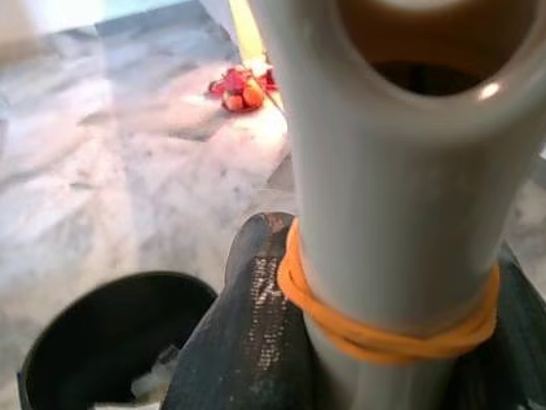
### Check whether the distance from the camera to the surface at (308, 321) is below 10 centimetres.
Yep

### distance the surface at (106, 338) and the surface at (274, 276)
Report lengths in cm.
86.1 centimetres

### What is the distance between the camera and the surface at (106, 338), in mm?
864 millimetres

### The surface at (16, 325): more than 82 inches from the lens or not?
Nope

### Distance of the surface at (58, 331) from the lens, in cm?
80.2 centimetres

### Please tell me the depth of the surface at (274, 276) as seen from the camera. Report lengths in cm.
6.7 centimetres

